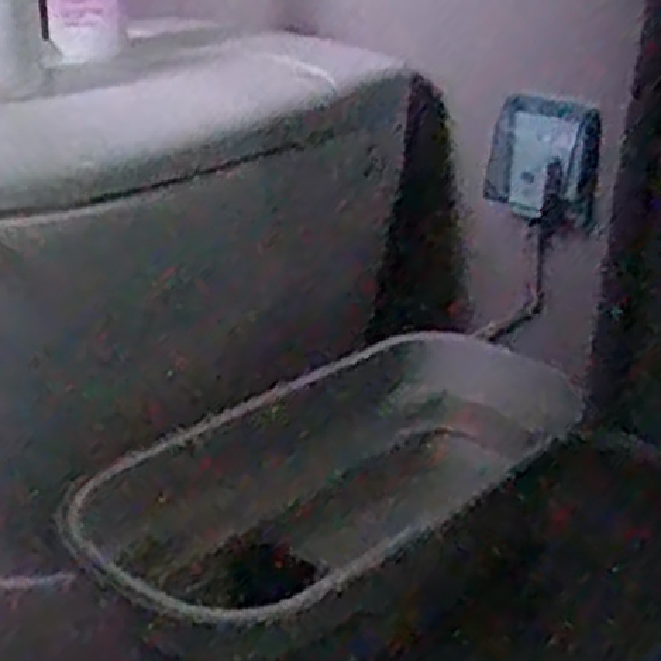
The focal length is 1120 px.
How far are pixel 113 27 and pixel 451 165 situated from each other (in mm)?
491

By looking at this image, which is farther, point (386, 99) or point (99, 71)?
point (386, 99)

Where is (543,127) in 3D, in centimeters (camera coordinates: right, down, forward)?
(25.0, -23.8, 130.3)

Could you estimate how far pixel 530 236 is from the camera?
139.7 cm

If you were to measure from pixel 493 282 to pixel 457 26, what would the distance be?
1.114 feet

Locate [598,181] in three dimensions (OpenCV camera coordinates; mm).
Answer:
(315, -176, 1307)

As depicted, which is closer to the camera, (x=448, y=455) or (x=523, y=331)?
(x=448, y=455)

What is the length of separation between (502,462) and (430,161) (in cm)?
39.9

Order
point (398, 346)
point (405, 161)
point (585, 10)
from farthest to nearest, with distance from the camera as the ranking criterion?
1. point (405, 161)
2. point (398, 346)
3. point (585, 10)

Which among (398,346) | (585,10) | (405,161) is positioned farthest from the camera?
(405,161)

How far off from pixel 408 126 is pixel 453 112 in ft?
0.348

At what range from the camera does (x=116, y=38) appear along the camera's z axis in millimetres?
1155

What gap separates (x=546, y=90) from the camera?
1292mm

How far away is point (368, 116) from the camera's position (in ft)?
4.327

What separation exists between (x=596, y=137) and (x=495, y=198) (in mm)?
174

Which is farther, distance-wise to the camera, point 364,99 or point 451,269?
point 451,269

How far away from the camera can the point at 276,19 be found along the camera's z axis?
5.328 ft

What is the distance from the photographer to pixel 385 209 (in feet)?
4.524

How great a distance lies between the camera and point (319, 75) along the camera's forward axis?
126.0 cm

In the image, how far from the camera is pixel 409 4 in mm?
1406

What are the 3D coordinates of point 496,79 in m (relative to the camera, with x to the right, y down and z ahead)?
(0.202, -0.305, 1.351)

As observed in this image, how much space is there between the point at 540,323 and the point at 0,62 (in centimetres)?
76.3

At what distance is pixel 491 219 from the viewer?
1415mm
